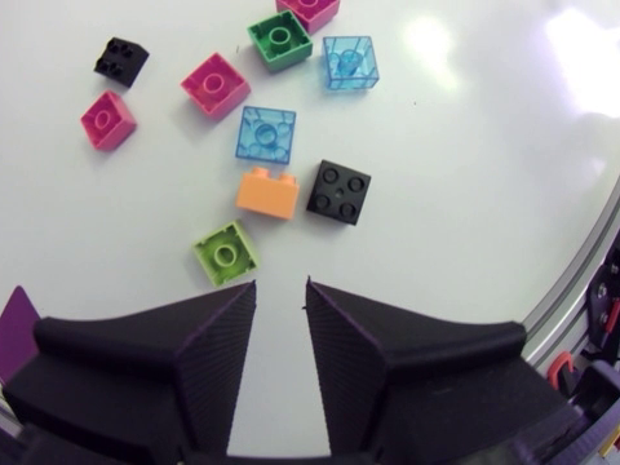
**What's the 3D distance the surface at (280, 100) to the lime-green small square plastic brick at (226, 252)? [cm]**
The distance is about 11 cm.

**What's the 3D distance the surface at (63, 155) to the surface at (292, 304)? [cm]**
The distance is about 22 cm.

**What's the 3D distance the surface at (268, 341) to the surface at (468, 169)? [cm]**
The distance is about 19 cm.

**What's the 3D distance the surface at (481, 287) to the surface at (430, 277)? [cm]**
The distance is about 5 cm.

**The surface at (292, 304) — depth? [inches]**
That's 8 in.

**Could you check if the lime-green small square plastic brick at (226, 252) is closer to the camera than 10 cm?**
no

